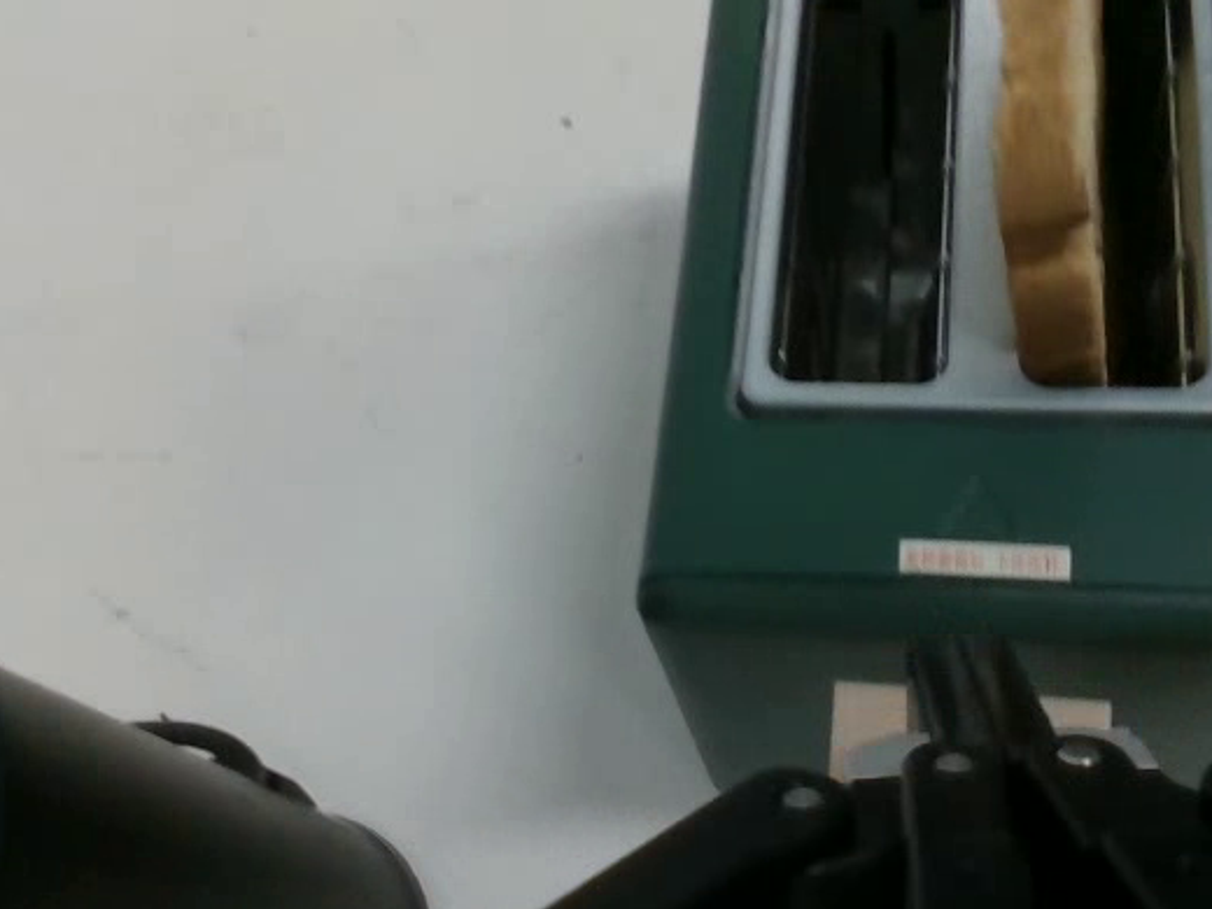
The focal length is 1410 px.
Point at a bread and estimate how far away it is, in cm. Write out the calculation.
Location: (1045, 138)
Edges: (996, 192), (1099, 191)
Apparent size = √((1099 − 996)² + (192 − 191)²) = 103 px
Actual size ≈ 1.8 cm
Depth = focal length × actual size / apparent size = 1410 × 1.8 / 103 = 24.6 cm
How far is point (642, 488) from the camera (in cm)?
45.9
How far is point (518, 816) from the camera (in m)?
0.420
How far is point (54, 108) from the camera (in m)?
0.550
